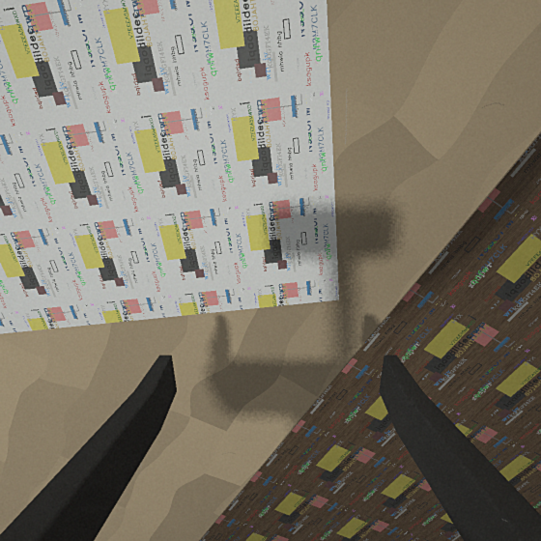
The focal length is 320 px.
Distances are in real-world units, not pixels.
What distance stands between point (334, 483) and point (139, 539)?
1.257 meters

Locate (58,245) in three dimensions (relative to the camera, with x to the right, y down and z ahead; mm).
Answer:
(-125, -15, 190)

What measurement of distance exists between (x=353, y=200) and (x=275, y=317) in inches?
3.40

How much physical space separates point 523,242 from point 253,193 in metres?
1.045

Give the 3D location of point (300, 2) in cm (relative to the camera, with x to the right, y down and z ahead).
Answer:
(1.4, -12.1, 14.4)

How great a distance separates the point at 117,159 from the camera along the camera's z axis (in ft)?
0.560

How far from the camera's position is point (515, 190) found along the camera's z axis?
864mm

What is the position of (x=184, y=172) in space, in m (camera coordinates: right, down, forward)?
(-0.047, -0.053, 0.173)

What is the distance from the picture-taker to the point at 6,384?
0.231 metres

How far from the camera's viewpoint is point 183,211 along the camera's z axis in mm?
181

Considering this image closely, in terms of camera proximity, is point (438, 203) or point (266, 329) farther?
point (266, 329)

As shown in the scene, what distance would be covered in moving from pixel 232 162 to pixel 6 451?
292 mm

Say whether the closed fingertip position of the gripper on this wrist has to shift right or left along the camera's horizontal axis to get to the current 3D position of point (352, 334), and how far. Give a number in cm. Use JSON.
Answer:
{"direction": "right", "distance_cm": 5.1}

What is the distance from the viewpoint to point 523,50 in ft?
0.494

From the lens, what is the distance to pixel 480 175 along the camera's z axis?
172mm

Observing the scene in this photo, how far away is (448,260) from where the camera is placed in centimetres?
94.2

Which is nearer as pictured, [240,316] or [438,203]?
[438,203]

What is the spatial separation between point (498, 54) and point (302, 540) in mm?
1882

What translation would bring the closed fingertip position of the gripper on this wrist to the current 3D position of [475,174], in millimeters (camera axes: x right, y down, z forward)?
(107, -95, 39)

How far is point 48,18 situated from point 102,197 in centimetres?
8.2

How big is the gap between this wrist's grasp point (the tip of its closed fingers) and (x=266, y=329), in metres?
0.078

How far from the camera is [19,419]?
0.798ft

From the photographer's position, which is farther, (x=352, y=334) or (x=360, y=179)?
(x=352, y=334)

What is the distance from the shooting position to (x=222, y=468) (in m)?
0.262
